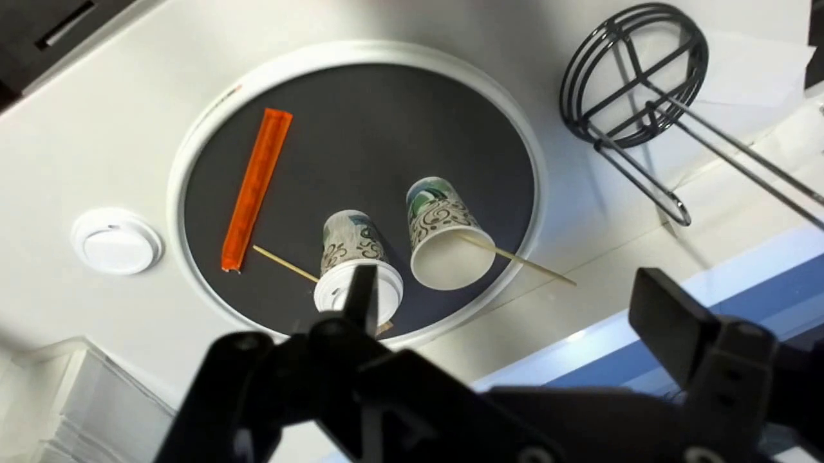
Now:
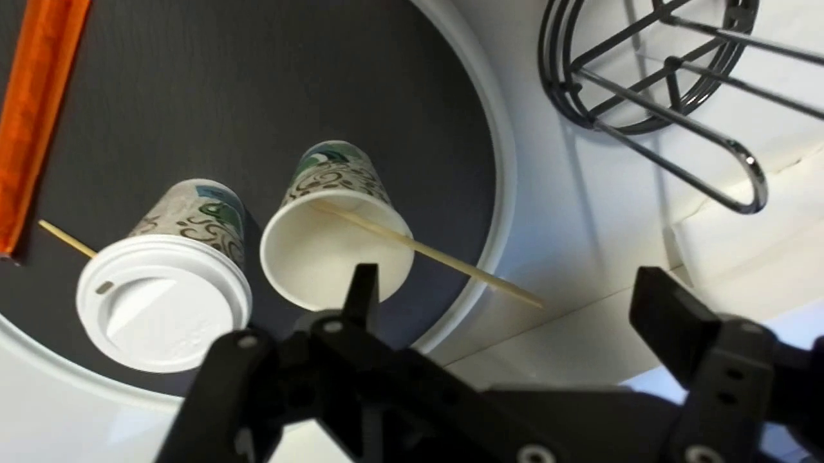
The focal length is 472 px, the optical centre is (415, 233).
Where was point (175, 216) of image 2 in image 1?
[352, 243]
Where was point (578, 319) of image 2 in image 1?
[596, 267]
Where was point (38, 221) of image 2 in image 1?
[252, 246]
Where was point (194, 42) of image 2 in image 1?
[347, 134]
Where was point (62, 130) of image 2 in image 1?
[269, 194]
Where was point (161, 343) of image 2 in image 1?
hidden
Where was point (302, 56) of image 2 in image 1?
[410, 132]
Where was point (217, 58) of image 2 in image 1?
[360, 141]
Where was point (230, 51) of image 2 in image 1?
[367, 136]
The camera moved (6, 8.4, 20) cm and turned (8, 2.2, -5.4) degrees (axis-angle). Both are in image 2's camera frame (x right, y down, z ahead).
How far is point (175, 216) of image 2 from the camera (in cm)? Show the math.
In image 1: (352, 243)
Lens distortion: small
With the camera's turn undone = (352, 243) rotated by (-8, -2.2, 5.4) degrees = (329, 303)
Disparity in x = 329 - 175 = 154 px
Pixels from centre = 329 - 415 = -86 px
Depth = (focal length * move right - pixels from centre * move ahead) / disparity = (472 * 6 - (-86) * 20) / 154 = (2832 - (-1720)) / 154 = 4552 / 154 = 29.6 cm
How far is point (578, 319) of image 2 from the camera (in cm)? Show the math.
In image 1: (596, 267)
Lens distortion: small
With the camera's turn undone = (596, 267) rotated by (-8, -2.2, 5.4) degrees = (572, 350)
Disparity in y = 350 - 319 = 31 px
Pixels from centre = 350 - 233 = 117 px
Depth = (focal length * move down - pixels from centre * move ahead) / disparity = (472 * 8.4 - 117 * 20) / 31 = (3964.8 - 2340) / 31 = 1624.8 / 31 = 52.4 cm
